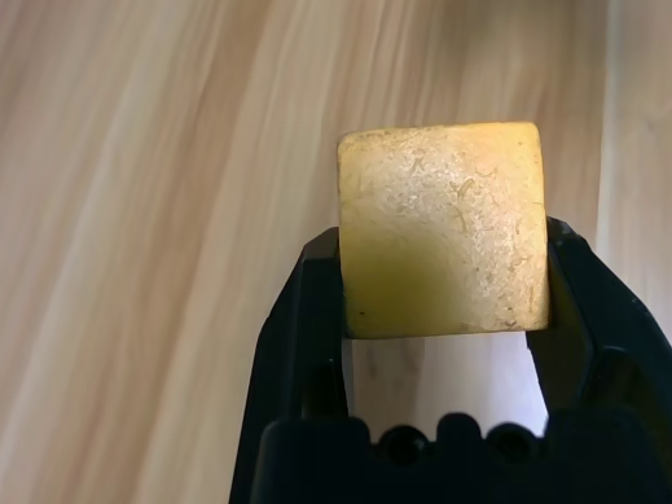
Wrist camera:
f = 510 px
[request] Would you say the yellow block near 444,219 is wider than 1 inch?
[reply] Yes.
